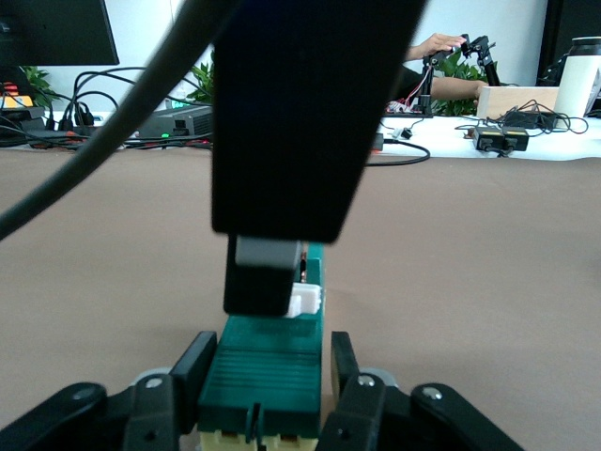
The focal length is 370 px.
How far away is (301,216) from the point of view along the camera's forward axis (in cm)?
10.4

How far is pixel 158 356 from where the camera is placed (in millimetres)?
186

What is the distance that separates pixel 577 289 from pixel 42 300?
35.0cm

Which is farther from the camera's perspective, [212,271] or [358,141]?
[212,271]

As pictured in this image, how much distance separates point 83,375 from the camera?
174 mm

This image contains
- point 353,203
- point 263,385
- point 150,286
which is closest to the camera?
point 263,385

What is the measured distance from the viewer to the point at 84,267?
10.68 inches

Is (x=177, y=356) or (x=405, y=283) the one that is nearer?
(x=177, y=356)

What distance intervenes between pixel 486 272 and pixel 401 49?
226mm

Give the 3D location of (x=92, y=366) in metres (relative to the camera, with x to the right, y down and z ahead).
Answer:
(-0.105, 0.068, 0.180)

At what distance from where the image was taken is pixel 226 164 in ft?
0.309

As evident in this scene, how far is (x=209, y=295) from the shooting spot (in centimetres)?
23.7

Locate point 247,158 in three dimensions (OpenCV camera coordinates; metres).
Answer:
(-0.014, -0.018, 0.093)

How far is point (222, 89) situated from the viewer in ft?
0.272

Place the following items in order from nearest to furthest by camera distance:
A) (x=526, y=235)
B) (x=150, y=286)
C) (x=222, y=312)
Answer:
(x=222, y=312) → (x=150, y=286) → (x=526, y=235)

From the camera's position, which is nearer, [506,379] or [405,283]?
[506,379]

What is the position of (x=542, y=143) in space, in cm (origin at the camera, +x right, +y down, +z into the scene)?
(50.7, -18.3, 76.5)

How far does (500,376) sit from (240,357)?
12.4 centimetres

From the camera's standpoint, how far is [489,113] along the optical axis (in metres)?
1.100

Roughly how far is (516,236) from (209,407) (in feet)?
0.975

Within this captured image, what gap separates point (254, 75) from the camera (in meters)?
0.081

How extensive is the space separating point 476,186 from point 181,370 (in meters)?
0.427

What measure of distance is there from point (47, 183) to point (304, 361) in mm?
106
